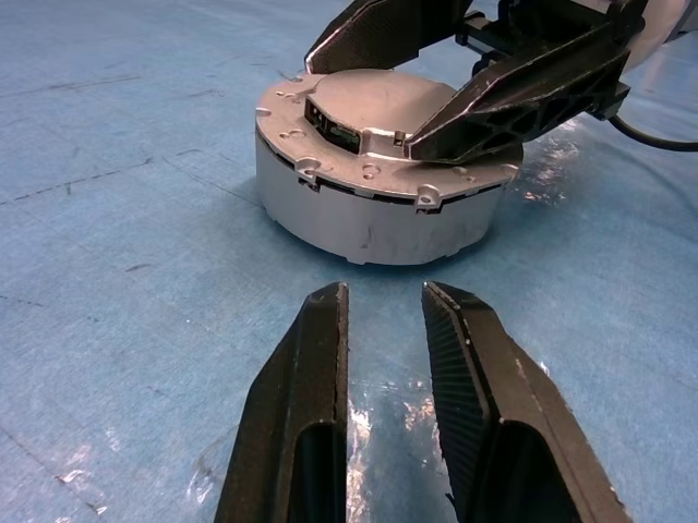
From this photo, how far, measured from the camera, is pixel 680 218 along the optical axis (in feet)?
0.693

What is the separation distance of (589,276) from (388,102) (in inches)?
3.97

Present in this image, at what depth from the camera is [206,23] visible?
1.122 feet

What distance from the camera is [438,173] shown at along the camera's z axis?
0.130 m

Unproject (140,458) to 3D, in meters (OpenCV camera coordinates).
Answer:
(-0.046, 0.043, 0.094)

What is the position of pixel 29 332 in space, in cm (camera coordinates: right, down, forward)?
(-8.4, 1.8, 11.3)

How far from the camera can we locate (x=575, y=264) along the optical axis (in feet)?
0.553

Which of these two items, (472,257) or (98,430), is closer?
(98,430)

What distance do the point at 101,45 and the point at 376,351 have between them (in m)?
0.280

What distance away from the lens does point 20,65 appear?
233mm

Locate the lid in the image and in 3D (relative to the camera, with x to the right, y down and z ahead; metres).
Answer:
(376,98), at (0.010, -0.057, 0.146)

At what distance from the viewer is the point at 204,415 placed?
0.103m

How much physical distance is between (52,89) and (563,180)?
26.8 cm

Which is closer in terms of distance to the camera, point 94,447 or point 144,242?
point 94,447

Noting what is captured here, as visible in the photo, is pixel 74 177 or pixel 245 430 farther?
pixel 74 177

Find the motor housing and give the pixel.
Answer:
(371, 223)

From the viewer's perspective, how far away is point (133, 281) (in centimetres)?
13.1

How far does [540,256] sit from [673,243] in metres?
0.076

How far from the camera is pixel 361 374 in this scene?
116 mm
